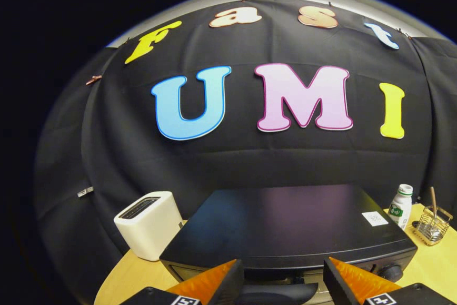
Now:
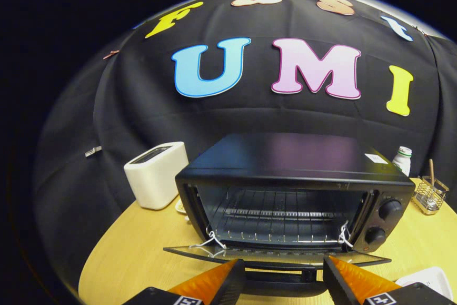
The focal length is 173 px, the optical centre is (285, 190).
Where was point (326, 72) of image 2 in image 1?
[315, 102]
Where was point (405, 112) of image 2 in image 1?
[400, 134]
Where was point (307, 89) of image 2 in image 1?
[295, 124]
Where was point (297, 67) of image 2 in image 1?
[282, 98]
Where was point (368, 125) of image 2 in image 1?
[362, 155]
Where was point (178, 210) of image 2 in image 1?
hidden
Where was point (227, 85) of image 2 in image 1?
[210, 125]
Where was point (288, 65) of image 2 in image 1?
[273, 96]
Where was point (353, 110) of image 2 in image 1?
[346, 142]
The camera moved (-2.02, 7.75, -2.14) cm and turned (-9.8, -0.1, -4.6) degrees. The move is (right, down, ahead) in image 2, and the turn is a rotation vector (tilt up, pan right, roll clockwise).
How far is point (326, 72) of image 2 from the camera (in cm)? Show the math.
Same point in image 1: (315, 102)
Lens distortion: too large to triangulate
Depth by eye ~ 50.8 cm
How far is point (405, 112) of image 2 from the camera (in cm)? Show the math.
Same point in image 1: (400, 134)
Lens distortion: too large to triangulate
Depth by eye ~ 62.0 cm
